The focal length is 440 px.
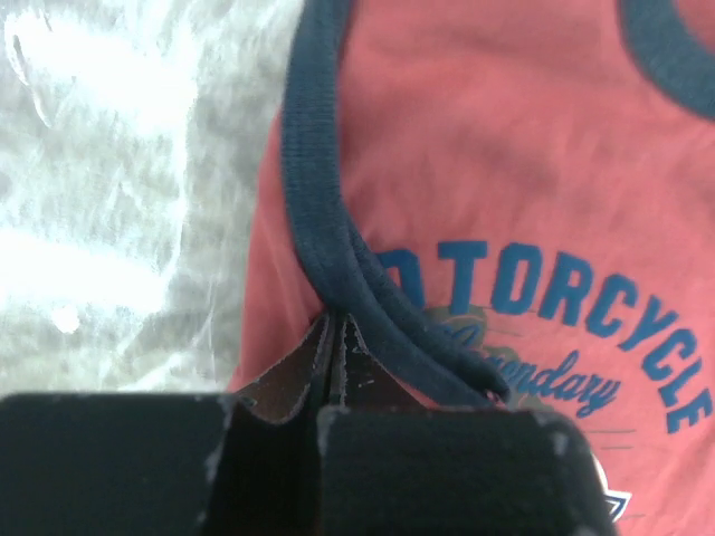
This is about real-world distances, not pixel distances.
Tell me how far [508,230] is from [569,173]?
30mm

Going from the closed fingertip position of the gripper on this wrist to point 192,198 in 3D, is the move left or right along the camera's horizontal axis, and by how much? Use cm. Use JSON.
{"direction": "left", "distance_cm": 4.3}

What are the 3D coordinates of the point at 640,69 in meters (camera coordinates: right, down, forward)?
(0.099, -0.070, 0.151)

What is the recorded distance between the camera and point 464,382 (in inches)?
6.64

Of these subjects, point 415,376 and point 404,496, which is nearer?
point 404,496

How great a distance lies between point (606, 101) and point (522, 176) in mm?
40

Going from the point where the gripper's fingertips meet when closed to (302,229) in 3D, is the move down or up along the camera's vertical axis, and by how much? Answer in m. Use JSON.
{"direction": "up", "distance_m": 0.030}

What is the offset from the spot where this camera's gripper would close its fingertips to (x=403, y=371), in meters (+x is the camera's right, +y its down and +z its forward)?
(0.023, 0.019, 0.010)

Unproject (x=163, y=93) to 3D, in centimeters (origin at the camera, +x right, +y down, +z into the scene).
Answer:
(-5.4, -5.0, 12.1)

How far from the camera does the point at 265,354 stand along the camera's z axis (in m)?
0.144

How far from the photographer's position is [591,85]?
0.149 m

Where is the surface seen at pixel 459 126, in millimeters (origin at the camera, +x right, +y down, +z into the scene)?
(34, -47, 142)

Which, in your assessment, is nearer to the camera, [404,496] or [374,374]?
[404,496]

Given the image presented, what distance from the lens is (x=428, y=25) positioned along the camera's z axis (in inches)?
5.14

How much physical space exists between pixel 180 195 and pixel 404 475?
4.72 inches

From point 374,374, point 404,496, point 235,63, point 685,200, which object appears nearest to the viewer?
point 404,496

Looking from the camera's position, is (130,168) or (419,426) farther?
(130,168)

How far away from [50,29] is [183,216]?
5.6cm

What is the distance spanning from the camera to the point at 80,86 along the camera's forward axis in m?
0.116

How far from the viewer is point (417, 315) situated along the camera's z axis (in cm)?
15.5

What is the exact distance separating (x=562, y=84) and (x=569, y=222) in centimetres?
4.9

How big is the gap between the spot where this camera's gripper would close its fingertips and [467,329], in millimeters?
50

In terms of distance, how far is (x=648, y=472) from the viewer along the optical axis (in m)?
0.215

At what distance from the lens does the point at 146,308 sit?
137mm

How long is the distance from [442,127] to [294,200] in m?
0.054

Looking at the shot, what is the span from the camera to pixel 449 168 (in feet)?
0.478

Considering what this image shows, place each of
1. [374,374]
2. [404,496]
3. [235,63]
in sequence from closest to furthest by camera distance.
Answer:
[404,496]
[374,374]
[235,63]
